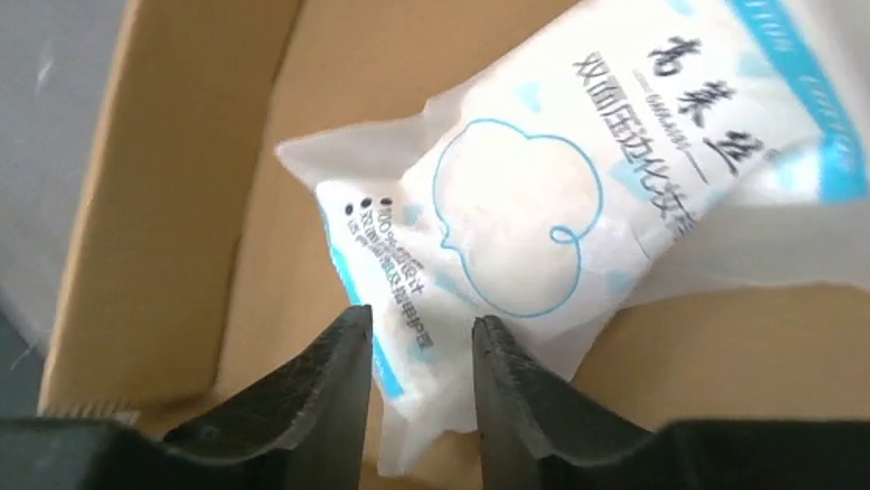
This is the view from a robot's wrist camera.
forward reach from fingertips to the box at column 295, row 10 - 135 mm
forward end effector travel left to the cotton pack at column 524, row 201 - 13 mm
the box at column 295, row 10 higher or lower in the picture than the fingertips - higher
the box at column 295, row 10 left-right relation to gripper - left
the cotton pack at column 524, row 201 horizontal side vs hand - right
